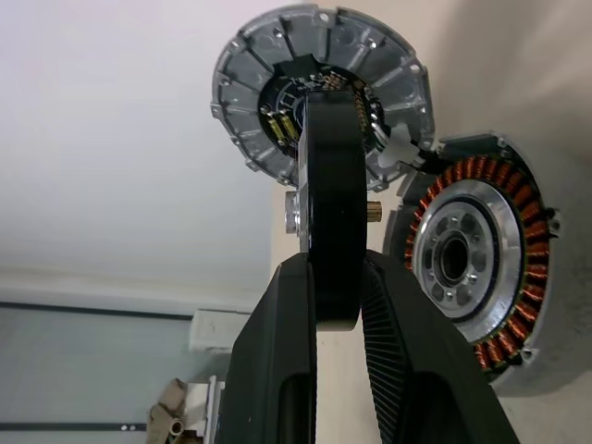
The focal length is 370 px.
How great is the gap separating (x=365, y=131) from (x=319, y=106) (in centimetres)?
5.6

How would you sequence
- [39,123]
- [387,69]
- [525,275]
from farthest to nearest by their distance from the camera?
[39,123] > [387,69] > [525,275]

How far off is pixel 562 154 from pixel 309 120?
0.09 m

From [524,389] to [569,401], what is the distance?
15 mm

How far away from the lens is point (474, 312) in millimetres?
122

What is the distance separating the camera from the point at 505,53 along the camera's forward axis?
15.6 cm

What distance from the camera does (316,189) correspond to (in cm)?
9.0

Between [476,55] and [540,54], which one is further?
[476,55]

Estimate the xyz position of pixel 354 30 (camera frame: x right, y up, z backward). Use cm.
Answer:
(2.0, 6.3, -11.9)

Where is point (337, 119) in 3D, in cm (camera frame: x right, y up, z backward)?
(1.2, 2.9, -10.1)

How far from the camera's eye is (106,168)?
0.97 metres

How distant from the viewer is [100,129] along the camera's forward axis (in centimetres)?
86.0

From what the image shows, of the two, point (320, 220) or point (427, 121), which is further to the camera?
point (427, 121)

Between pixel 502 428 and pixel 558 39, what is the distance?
0.14 meters

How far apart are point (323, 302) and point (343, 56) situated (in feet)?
0.28

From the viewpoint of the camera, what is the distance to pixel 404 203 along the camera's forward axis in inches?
6.82

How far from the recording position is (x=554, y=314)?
0.09m

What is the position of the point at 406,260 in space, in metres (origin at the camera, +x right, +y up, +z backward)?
(0.054, -0.018, -0.174)

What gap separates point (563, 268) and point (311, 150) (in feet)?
0.23

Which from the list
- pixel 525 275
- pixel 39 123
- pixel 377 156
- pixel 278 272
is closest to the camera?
pixel 278 272

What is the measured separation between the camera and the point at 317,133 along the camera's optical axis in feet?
0.32

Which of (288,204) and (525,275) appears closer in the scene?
(525,275)

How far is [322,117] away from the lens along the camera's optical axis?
0.10 m
